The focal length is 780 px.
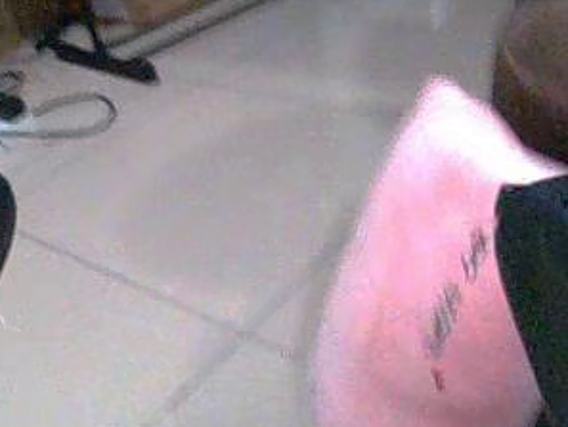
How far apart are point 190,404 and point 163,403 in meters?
0.031

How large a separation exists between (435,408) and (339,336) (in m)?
0.119

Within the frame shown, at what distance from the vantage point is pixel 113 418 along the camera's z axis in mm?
866

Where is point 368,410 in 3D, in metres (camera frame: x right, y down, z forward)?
(0.065, 0.154, 0.641)

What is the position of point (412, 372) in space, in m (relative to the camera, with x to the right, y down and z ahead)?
(0.092, 0.115, 0.596)

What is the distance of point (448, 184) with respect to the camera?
1.940 ft

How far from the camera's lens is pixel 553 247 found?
0.293 feet

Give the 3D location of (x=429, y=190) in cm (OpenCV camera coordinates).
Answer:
(10.9, -1.8, 60.7)

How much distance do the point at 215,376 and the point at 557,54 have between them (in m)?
0.506

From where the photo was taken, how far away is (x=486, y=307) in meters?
0.544

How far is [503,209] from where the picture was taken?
10.5cm

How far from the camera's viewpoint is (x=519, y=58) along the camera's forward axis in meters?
0.664

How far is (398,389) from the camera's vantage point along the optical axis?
1.998 ft

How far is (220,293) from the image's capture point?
1.020 metres

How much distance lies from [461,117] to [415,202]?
0.091 meters

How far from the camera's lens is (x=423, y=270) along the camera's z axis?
58.7cm
